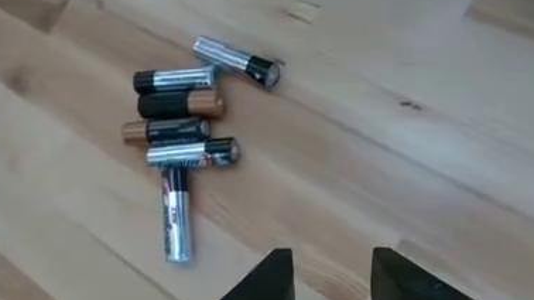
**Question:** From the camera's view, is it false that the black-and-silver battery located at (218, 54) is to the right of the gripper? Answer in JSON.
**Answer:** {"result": "yes"}

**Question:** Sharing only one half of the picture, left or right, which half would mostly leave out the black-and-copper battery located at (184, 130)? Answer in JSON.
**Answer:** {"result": "right"}

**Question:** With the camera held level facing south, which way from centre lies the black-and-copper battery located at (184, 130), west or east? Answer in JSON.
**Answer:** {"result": "east"}

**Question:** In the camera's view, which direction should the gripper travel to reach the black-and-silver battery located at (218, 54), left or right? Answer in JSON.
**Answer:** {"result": "left"}

